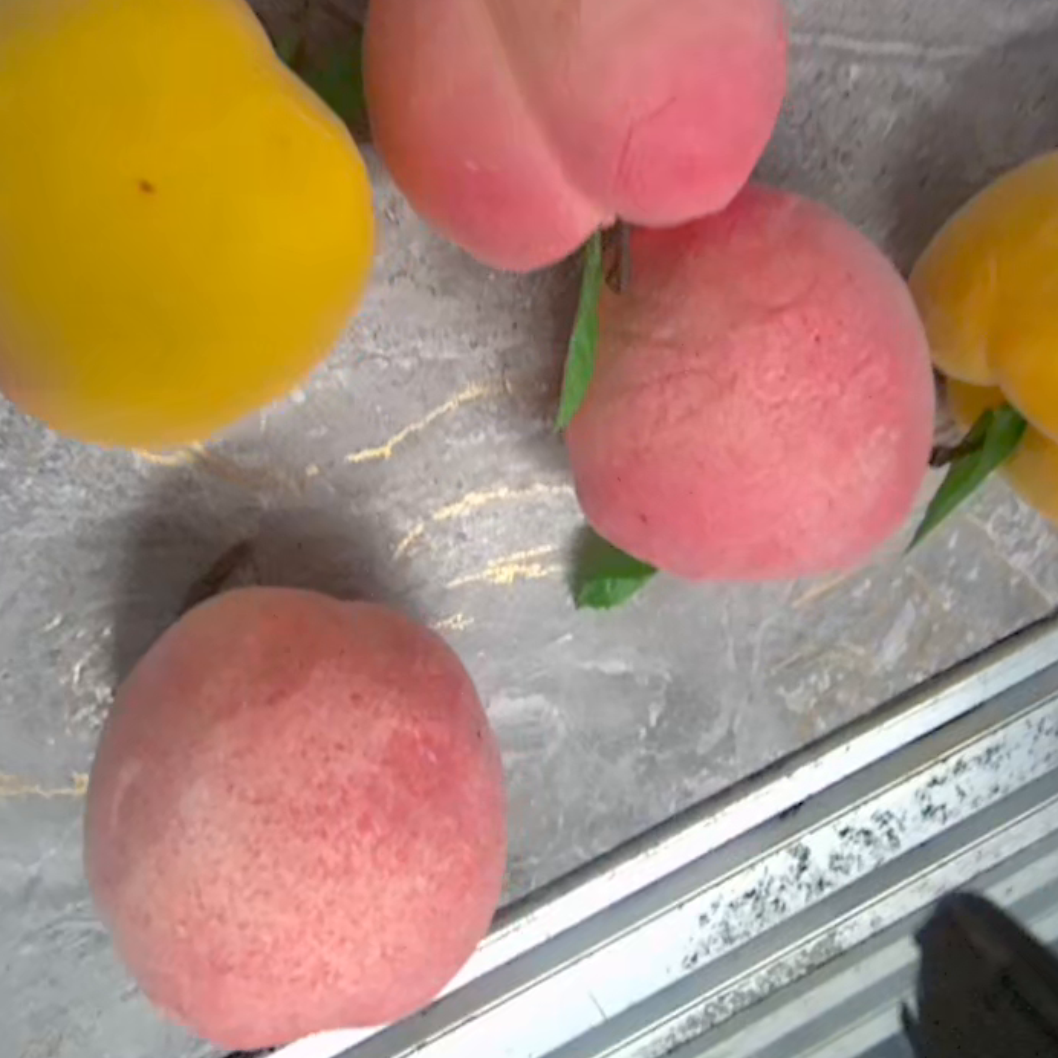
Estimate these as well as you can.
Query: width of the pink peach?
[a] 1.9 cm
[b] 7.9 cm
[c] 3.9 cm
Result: [b] 7.9 cm
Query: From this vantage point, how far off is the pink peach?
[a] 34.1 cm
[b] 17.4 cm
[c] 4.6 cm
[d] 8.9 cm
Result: [b] 17.4 cm
